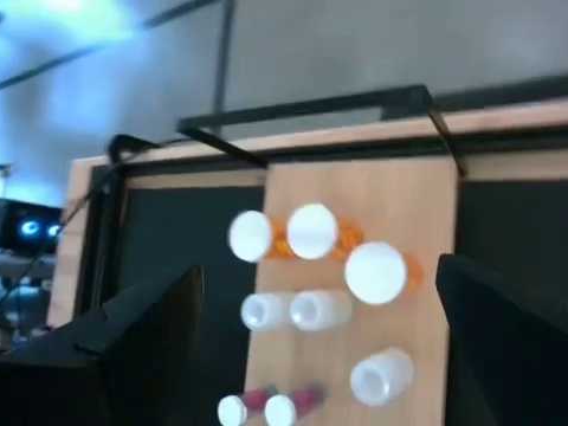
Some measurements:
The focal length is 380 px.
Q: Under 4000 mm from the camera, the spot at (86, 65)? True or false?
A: true
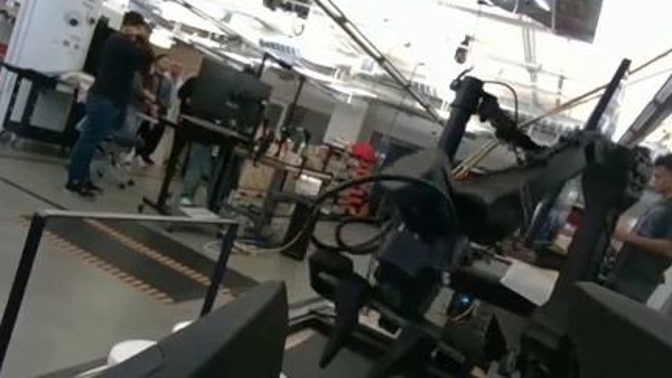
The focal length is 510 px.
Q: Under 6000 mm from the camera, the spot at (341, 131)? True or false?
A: true
